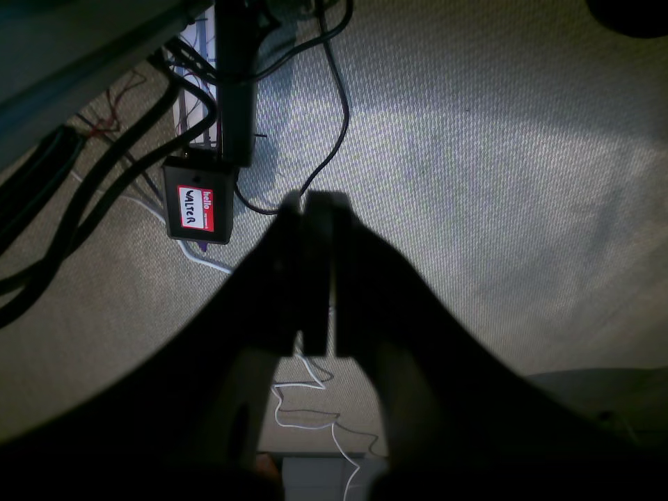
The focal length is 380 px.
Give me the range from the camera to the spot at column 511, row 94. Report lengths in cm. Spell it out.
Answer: fifty-three centimetres
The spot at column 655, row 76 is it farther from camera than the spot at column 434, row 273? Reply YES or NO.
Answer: NO
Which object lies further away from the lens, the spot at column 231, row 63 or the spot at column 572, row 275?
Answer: the spot at column 572, row 275
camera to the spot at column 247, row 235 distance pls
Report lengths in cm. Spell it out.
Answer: sixty-six centimetres
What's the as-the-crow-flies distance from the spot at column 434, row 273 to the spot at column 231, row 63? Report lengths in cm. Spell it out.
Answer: forty-nine centimetres
